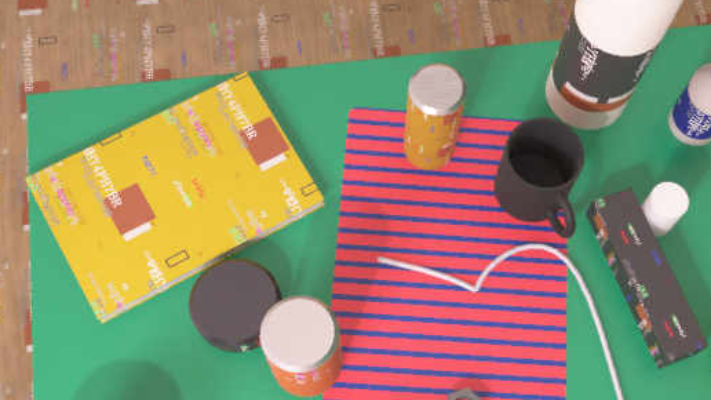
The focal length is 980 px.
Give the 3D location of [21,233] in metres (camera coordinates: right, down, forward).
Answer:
(-0.627, 0.065, 1.918)

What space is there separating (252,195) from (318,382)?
21.2 cm

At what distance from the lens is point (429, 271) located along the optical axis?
96.4cm

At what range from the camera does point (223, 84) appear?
1.029m

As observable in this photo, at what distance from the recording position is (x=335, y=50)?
2.060m

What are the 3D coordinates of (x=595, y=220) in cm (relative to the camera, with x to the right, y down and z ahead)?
(24.0, 2.0, 96.6)

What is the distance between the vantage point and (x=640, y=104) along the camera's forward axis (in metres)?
1.037

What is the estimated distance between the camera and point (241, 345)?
2.999ft

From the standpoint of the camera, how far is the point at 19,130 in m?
1.997

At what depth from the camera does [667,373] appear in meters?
0.930

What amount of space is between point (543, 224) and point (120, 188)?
0.421m

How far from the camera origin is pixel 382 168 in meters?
1.010

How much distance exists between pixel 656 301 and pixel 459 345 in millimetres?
194

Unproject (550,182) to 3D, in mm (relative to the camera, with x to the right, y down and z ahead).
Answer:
(200, -18, 999)

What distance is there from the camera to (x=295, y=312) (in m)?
0.830
